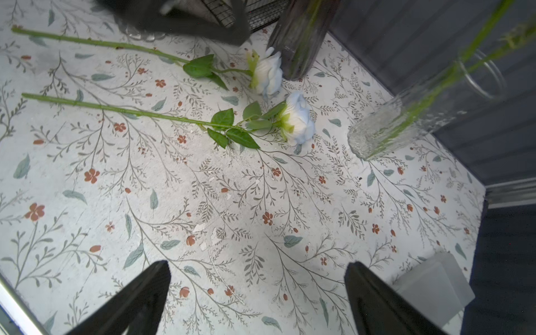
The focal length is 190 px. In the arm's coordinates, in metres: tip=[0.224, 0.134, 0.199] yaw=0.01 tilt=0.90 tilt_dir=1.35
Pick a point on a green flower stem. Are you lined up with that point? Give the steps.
Green flower stem: pixel (56, 100)
Going straight down, the gripper lands at: (224, 257)
Offset right in the image ≈ -0.249 m
Offset up in the image ≈ 0.187 m
Image right, in the arm's axes = (cos(yaw), sin(yaw)) = (cos(0.01), sin(0.01)) = (1.000, 0.010)
Image up, in the arm's axes = (-sin(yaw), cos(yaw)) = (-0.010, 1.000)
Move = offset right · image right + offset up · image up = -0.249 · (1.000, 0.010) + 0.187 · (-0.010, 1.000) = (-0.251, 0.185) m
New position = tip + move = (0.224, 0.134) + (-0.251, 0.185) = (-0.027, 0.319) m
Length of the move = √((-0.251)² + 0.185²) = 0.312 m
Lined up (within 0.02 m)? 0.312 ≥ 0.02, so no
